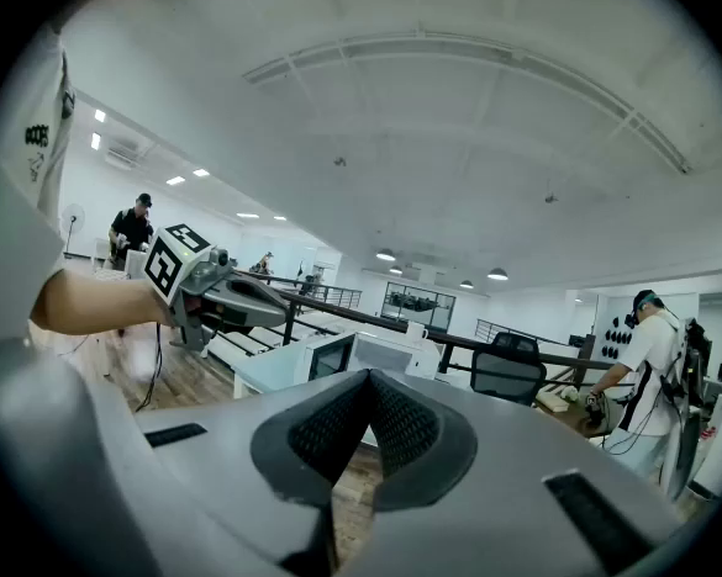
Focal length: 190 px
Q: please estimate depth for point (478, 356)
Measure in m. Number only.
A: 1.178
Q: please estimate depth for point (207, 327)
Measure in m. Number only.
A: 0.224
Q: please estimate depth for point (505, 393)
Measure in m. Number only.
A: 0.989
